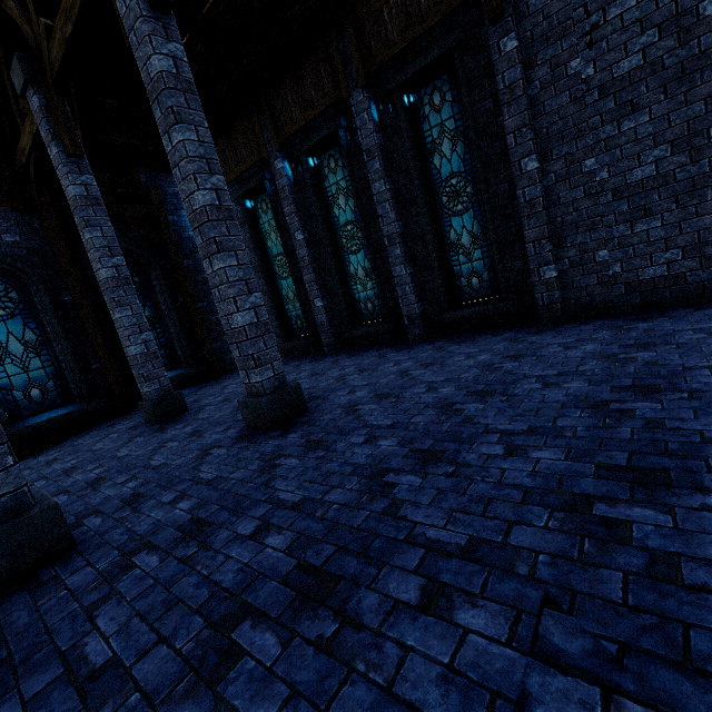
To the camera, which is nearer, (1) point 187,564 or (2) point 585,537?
(2) point 585,537

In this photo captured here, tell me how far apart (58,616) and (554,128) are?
8.57 m

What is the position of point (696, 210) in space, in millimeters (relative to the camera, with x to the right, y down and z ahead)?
(5081, -2163, 5305)

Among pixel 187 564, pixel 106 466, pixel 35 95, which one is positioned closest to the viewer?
pixel 187 564

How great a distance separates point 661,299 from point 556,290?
1527 millimetres

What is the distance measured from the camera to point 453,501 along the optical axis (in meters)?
2.49

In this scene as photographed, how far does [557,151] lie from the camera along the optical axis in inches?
239

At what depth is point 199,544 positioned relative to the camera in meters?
2.81

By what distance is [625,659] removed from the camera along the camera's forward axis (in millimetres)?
1331

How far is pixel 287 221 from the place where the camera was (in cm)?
1019

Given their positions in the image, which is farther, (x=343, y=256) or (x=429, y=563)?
(x=343, y=256)

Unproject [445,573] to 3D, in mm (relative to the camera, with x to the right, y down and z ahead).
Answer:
(483, 1174, 1921)

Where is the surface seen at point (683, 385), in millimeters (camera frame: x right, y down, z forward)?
(2950, 265, 3205)

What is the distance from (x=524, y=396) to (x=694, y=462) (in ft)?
5.62

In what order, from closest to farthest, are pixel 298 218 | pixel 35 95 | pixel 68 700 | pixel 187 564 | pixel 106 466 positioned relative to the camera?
1. pixel 68 700
2. pixel 187 564
3. pixel 106 466
4. pixel 35 95
5. pixel 298 218

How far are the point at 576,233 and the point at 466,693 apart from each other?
22.7 feet

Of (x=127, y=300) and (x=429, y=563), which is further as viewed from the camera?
(x=127, y=300)

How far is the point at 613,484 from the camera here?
7.32ft

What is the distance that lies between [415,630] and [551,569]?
0.74 metres

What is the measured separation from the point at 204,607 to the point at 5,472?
7.54 feet

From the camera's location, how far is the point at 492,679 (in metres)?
1.38

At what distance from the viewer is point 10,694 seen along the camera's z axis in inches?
75.3

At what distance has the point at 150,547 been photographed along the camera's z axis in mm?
2955
